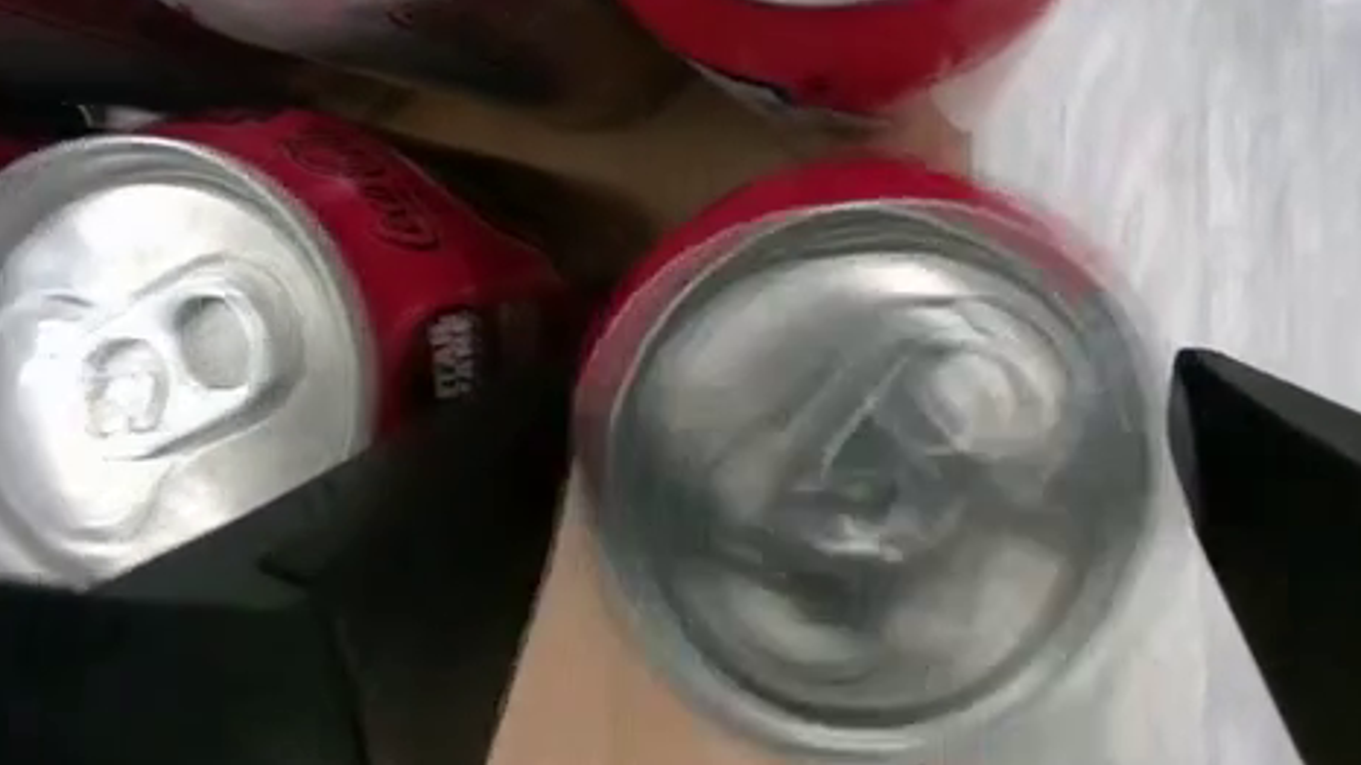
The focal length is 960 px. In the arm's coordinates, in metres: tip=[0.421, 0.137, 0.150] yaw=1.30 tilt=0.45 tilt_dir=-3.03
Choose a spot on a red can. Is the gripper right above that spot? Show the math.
Red can: at (857, 494)
Going straight down, the gripper lands at: (873, 419)
Gap right in the image ≈ 0.000 m
Gap up in the image ≈ -0.005 m
Image right, in the arm's axes = (cos(yaw), sin(yaw)) = (cos(1.30), sin(1.30)) = (0.267, 0.964)
Image up, in the arm's axes = (-sin(yaw), cos(yaw)) = (-0.964, 0.267)
Move = gap right * image right + gap up * image up = 0.000 * (0.267, 0.964) + (-0.005) * (-0.964, 0.267) = (0.005, -0.001) m
New position = tip + move = (0.421, 0.137) + (0.005, -0.001) = (0.426, 0.136) m
Length of the move = sqrt(0.005^2 + (-0.001)^2) = 0.005 m
Lined up (within 0.02 m)? 0.005 < 0.02, so yes
